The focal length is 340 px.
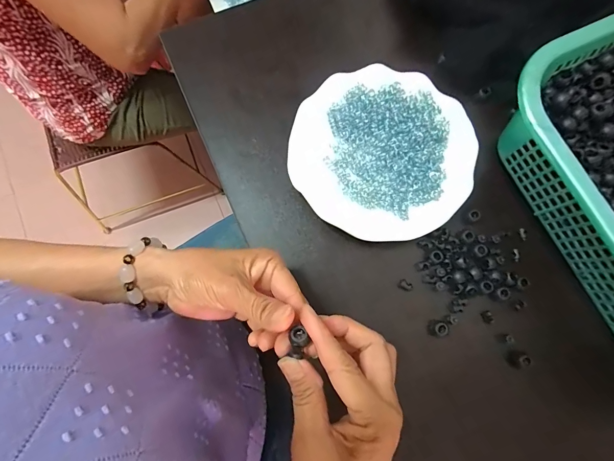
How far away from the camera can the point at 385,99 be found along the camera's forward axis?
35.2 centimetres

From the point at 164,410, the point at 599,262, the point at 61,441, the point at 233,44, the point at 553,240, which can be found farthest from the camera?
the point at 233,44

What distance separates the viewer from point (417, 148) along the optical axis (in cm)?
34.5

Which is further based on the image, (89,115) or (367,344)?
(89,115)

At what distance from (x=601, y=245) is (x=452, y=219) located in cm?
11.8

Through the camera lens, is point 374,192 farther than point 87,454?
Yes

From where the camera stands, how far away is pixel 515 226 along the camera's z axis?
346mm

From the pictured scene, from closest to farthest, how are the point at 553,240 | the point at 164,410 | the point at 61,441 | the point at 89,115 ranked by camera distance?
the point at 61,441 → the point at 164,410 → the point at 553,240 → the point at 89,115

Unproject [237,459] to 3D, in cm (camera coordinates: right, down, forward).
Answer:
(-6.7, 22.0, 32.3)

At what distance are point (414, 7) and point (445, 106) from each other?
5.59 inches

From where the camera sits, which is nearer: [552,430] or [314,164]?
[314,164]

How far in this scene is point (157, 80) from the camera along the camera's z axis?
0.71m

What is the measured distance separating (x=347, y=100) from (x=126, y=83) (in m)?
0.54

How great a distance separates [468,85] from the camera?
375 millimetres

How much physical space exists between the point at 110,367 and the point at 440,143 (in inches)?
13.39

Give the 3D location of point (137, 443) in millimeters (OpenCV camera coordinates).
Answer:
(-92, 116, 183)

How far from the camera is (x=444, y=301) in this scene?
0.34 meters

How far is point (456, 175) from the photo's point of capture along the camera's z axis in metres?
0.34

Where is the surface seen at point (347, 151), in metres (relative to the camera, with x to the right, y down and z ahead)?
(0.043, -0.084, 0.355)

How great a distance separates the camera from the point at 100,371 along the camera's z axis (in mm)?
194

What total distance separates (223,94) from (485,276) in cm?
33.5

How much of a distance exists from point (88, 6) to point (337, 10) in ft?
1.12

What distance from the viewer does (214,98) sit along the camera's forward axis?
1.229ft
